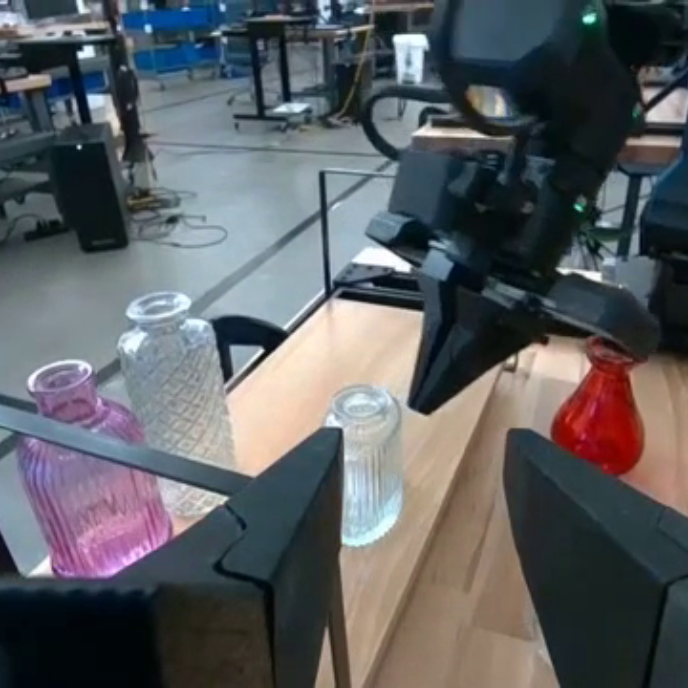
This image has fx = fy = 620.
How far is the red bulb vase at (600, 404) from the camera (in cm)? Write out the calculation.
Actual span ~ 5.3 cm
Endpoints: (573, 392), (641, 422)
Span in the image = sqrt((641 - 573)**2 + (422 - 392)**2) = 74 px
Distance from the camera = focal length * actual span / span in the image = 620 * 5.3 / 74 = 44.4 cm
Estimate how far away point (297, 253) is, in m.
3.273
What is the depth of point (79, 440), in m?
0.238
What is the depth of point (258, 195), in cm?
424.2
